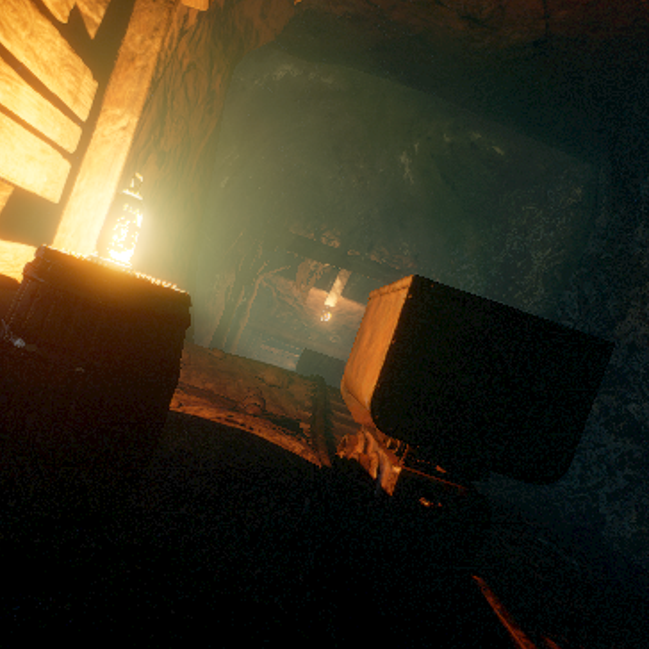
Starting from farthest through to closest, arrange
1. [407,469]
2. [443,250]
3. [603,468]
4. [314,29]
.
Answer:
[443,250] > [314,29] > [603,468] > [407,469]

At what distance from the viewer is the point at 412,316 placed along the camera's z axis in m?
2.78

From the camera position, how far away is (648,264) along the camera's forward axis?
20.6 ft

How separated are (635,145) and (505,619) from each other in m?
5.85

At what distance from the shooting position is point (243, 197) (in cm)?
1104

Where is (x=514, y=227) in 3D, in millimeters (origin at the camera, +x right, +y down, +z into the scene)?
(3176, -1611, 9957)

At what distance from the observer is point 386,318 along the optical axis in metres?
3.21

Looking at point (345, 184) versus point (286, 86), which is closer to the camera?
point (286, 86)

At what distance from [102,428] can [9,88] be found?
5.25 ft

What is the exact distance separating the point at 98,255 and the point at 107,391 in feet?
3.45

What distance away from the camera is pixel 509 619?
8.29 ft

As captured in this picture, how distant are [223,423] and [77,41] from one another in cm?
288

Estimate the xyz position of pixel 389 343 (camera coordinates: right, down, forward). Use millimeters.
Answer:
(304, 97, 2758)

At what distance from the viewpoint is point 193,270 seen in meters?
8.01

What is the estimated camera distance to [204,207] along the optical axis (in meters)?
7.39

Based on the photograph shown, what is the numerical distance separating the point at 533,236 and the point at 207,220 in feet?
16.9

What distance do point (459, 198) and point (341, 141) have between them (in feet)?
7.95

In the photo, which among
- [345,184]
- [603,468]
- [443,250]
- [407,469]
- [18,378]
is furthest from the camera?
[443,250]

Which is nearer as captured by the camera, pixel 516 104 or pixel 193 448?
pixel 193 448

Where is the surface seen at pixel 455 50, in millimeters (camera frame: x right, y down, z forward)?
(1424, -3003, 6581)

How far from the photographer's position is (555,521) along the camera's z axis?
19.1 feet

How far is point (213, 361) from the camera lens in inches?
267

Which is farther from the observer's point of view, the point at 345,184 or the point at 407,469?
the point at 345,184
